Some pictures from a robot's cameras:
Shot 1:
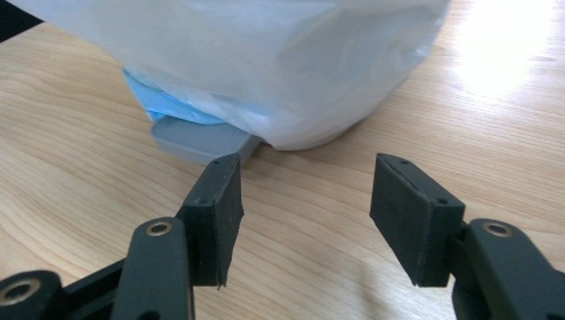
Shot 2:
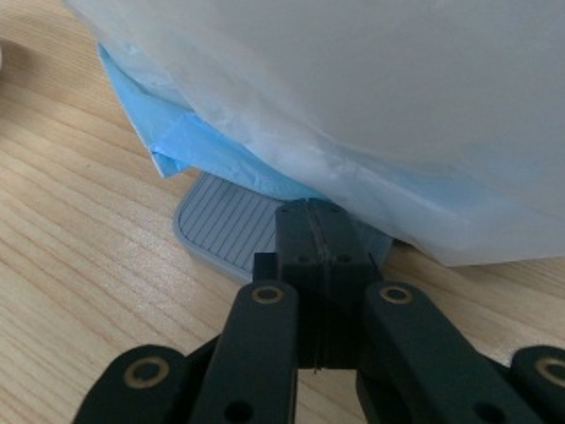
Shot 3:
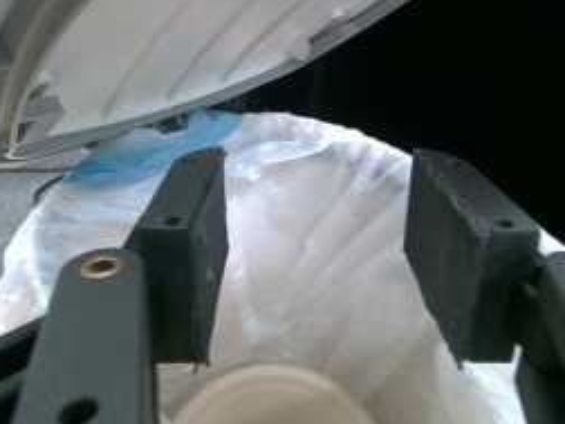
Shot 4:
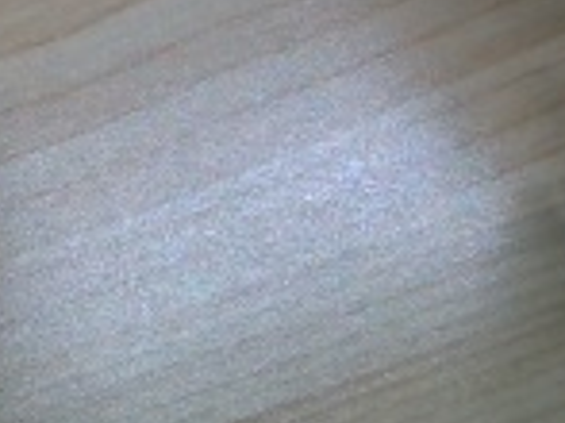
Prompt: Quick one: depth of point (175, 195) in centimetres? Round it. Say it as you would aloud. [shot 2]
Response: Fifteen centimetres.

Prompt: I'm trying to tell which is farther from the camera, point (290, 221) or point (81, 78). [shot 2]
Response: Point (81, 78).

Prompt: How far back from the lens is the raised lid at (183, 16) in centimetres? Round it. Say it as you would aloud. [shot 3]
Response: Fifteen centimetres.

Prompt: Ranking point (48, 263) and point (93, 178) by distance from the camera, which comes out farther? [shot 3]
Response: Point (93, 178).

